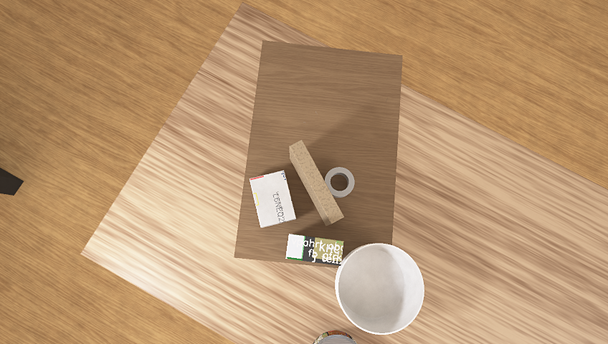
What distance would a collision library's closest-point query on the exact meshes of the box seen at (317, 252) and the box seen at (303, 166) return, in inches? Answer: 0.9 inches
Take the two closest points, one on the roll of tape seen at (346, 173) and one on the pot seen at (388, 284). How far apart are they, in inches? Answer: 3.5 inches
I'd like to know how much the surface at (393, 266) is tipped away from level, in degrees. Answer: 1°
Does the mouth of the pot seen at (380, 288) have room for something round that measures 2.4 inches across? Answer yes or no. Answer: yes
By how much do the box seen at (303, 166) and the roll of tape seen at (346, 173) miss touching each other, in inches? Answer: 0.3 inches
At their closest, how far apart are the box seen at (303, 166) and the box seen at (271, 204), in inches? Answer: 0.8 inches
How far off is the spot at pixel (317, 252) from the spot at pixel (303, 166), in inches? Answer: 5.2 inches
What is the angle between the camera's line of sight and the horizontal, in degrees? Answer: 80°
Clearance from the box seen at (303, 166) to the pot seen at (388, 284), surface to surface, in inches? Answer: 2.1 inches
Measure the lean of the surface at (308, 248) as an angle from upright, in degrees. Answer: 90°
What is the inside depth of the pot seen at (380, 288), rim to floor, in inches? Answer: 2.7 inches
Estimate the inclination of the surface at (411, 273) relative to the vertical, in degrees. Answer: 6°
